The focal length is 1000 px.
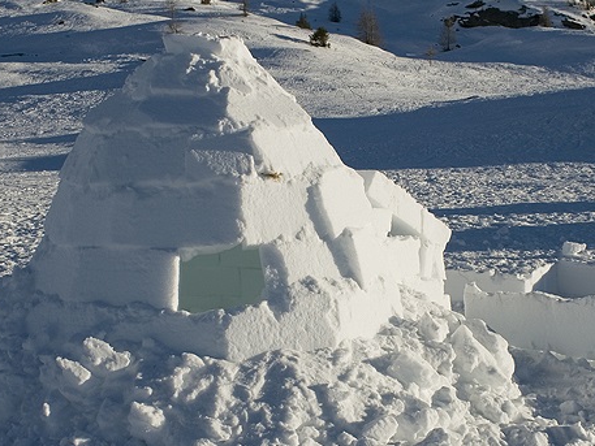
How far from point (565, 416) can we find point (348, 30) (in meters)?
31.5

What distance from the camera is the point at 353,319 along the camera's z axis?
6.01 metres

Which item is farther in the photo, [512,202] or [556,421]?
[512,202]

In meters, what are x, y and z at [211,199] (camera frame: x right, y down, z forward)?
(-0.50, -0.14, 5.86)

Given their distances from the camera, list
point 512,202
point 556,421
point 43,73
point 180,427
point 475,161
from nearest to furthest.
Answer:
point 180,427, point 556,421, point 512,202, point 475,161, point 43,73

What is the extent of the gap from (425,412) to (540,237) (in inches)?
275

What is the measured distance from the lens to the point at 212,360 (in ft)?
18.1

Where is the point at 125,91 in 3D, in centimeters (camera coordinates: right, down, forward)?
(-110, -85, 645)

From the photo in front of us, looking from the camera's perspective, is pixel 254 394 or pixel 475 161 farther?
pixel 475 161

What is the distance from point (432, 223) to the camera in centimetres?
828

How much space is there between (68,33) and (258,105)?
25098 millimetres

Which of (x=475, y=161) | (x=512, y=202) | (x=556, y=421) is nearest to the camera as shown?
(x=556, y=421)

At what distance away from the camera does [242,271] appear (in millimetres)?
6653

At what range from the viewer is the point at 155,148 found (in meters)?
6.02

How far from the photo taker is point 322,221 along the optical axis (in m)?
6.17

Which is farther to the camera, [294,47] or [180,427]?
[294,47]

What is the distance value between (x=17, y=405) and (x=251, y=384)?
1.34 m

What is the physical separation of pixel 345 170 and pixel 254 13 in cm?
3184

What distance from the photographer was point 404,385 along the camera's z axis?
18.8 ft

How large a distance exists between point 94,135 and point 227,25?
2454 cm

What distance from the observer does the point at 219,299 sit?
6.77m

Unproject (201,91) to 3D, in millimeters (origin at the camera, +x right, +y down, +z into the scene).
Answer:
(-595, -813, 6183)

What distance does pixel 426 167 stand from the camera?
17.0 metres
